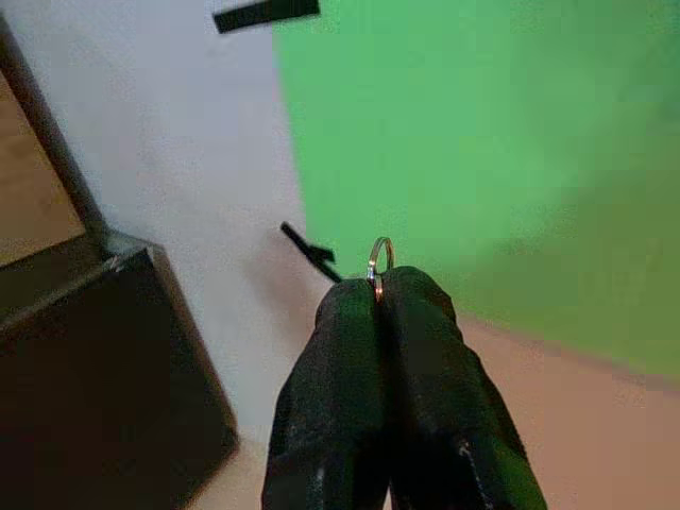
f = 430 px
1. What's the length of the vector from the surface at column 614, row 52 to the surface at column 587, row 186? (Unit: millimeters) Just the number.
76
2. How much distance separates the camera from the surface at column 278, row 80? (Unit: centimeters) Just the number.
35.9
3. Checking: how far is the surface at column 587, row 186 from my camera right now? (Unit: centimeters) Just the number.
26.4
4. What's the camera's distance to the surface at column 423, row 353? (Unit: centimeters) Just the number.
6.5
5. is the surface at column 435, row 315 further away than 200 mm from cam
nope
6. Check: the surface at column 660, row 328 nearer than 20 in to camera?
yep
